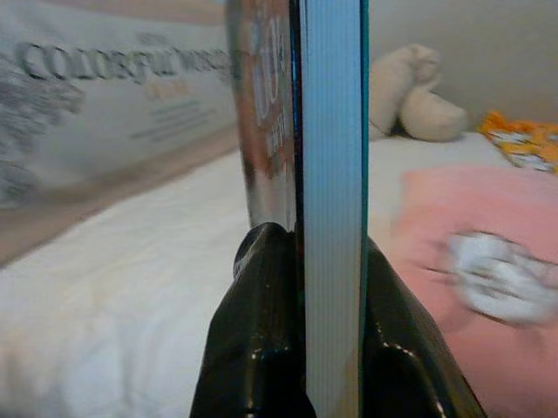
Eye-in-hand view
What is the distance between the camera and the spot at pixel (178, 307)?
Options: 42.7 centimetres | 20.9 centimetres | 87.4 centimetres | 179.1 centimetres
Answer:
42.7 centimetres
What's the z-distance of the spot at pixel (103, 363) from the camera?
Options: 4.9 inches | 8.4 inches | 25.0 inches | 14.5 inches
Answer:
14.5 inches
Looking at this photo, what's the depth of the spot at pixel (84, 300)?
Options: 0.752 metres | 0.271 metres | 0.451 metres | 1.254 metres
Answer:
0.451 metres
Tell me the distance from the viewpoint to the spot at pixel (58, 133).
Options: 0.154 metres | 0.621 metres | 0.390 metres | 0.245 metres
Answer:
0.621 metres
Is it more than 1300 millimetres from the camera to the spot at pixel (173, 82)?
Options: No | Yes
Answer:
No
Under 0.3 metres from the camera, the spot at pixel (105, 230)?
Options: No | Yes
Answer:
No
